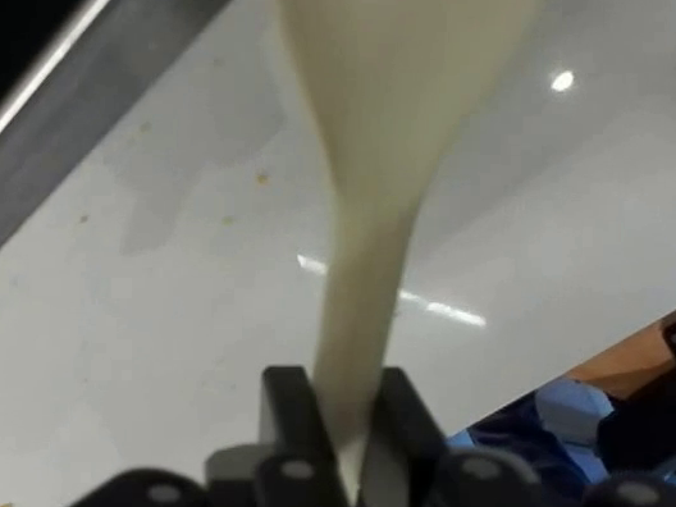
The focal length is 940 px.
[request] What's the distance to the trash chute at [19, 176] from the camera position? A rough figure will do.
[reply] 16 cm
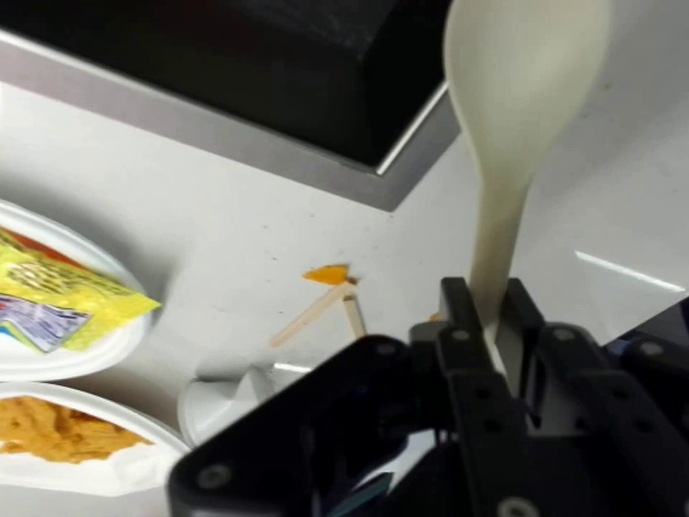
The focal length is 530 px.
[request] What's the distance to point [3, 388] from the camera position? A rough figure will do.
[reply] 29 cm
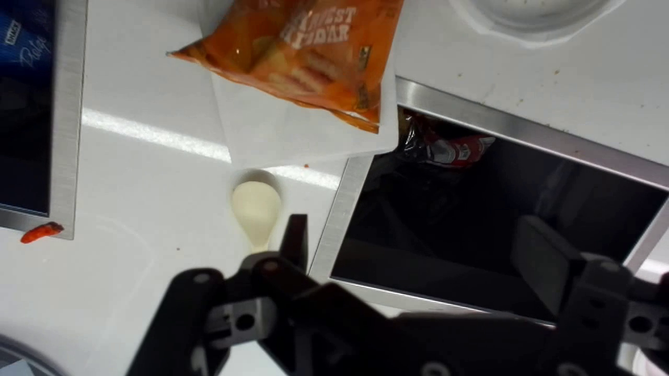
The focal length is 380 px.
[request] What's the distance to the white napkin at [292, 138] from the camera position? A rough figure will do.
[reply] 28 cm
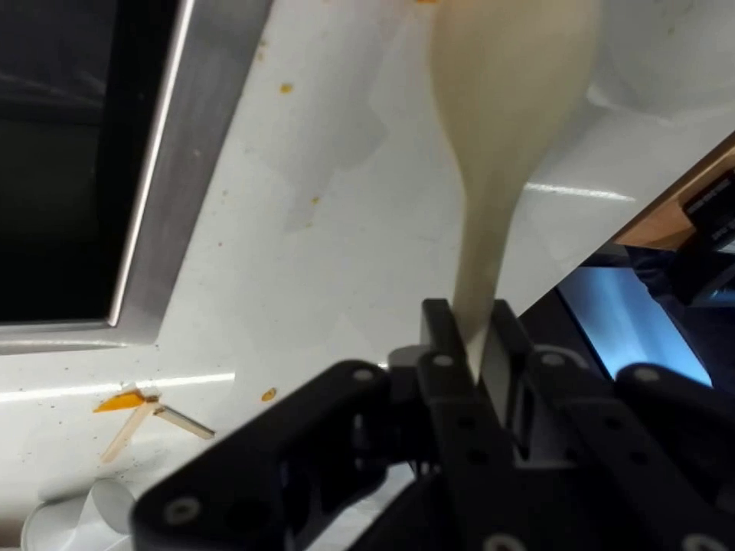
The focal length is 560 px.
[request] What's the distance to the counter at [318, 268] from the camera position? A rough figure will do.
[reply] 22 cm
